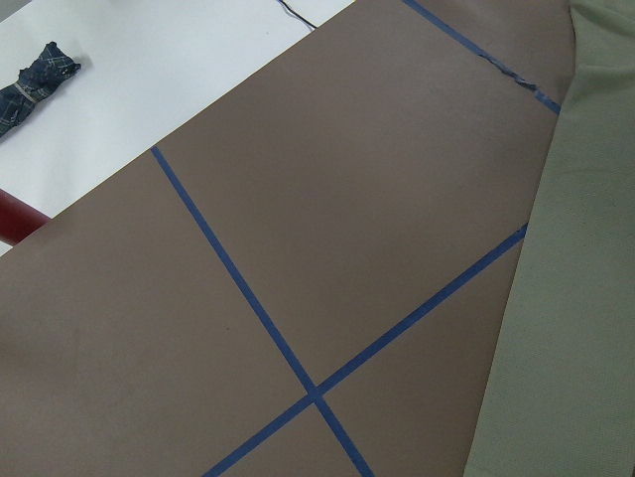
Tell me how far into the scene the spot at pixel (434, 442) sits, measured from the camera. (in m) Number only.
0.420
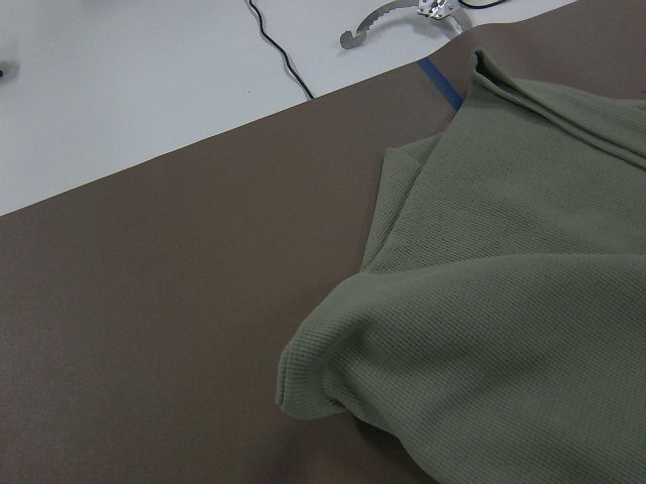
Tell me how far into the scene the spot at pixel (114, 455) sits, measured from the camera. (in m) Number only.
0.264
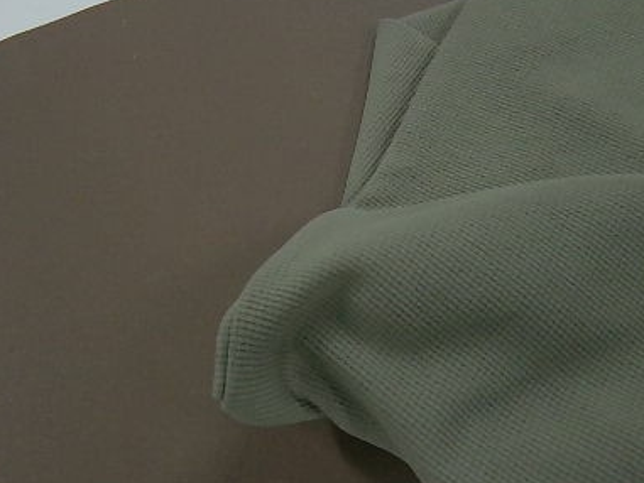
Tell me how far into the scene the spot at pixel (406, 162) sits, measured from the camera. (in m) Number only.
0.328
